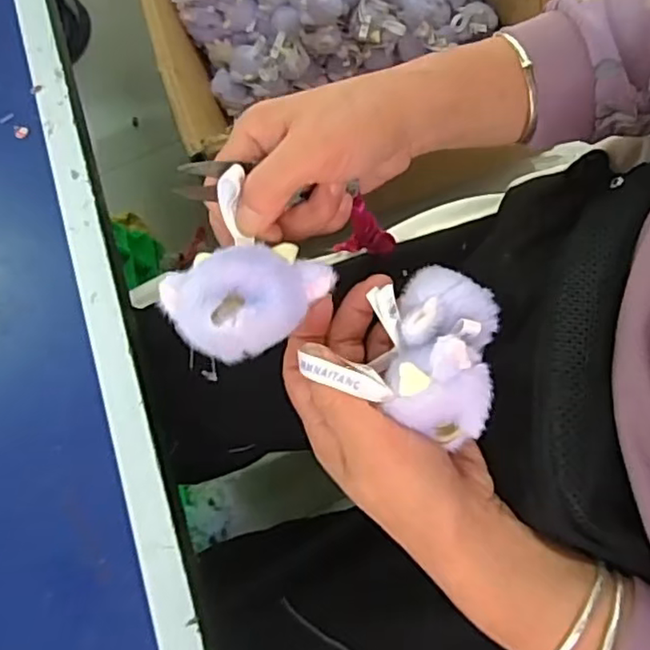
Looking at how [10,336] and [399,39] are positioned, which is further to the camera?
[399,39]

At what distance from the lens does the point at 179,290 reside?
1.017 feet

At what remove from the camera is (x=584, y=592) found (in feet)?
0.98

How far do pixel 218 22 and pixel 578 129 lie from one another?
696 mm

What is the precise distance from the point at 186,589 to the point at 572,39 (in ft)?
1.15

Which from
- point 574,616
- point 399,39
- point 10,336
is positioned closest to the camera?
point 574,616

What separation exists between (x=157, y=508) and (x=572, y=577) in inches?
8.00

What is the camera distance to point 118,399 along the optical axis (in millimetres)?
351

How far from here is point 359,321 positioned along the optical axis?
0.35m

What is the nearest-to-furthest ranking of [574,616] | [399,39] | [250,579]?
[574,616] → [250,579] → [399,39]

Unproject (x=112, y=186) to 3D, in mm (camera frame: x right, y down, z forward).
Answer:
(-318, -227, 1006)

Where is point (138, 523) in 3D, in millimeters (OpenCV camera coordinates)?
(-85, 91, 337)

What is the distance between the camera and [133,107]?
1.03m

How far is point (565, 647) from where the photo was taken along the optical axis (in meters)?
0.29

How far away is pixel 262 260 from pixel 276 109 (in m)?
0.08

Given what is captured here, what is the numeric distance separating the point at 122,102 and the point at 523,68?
87.2 centimetres

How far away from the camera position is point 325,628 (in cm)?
41.0

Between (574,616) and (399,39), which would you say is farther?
(399,39)

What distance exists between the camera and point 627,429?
30.4 cm

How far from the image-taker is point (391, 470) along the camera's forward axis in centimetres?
28.8

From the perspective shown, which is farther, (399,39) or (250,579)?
(399,39)

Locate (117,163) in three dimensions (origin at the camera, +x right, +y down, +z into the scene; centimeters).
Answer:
(-31.7, -26.7, 101.9)

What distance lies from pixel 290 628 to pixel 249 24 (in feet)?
2.60
